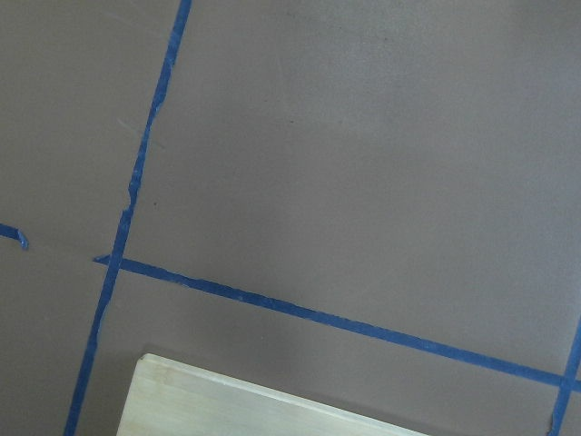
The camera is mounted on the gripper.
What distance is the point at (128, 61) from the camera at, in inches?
Roughly 14.5 inches from the viewpoint.
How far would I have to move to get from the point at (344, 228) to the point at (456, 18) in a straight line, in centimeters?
They're about 20.6 centimeters apart.
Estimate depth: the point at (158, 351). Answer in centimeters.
Around 36.7 centimeters.
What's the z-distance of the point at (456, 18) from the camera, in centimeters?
Somewhere near 36.2 centimeters.
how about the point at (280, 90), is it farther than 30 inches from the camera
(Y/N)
N
